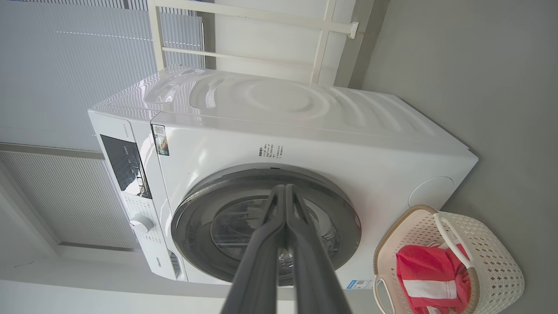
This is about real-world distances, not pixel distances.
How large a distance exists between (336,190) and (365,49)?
0.941 m

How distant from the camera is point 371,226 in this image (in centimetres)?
52.3

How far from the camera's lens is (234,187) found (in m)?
0.426

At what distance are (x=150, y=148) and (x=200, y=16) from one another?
3.090ft

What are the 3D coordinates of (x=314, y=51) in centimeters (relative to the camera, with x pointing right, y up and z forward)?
(20.1, 56.1, 114.5)

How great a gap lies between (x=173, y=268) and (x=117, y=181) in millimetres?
324

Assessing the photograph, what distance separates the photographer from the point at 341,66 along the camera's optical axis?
1167mm

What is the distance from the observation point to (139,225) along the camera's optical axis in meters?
0.521

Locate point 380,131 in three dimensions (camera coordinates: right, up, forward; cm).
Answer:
(22.3, 5.3, 45.9)

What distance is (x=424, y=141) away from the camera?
1.466 ft

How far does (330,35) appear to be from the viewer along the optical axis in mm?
1109

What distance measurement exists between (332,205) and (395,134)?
0.201 m

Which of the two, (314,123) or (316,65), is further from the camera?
(316,65)

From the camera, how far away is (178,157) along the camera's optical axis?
0.414 m

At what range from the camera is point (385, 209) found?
494mm

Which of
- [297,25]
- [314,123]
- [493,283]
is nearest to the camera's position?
[493,283]

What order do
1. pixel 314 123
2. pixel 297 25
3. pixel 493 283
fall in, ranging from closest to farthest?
pixel 493 283
pixel 314 123
pixel 297 25

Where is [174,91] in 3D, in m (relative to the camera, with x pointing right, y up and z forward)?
(-0.241, 0.151, 0.498)

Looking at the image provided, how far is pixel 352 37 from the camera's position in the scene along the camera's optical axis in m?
1.047

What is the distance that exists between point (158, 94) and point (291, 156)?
1.079ft

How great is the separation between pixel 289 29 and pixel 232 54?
1.095ft

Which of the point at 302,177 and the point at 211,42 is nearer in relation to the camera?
the point at 302,177
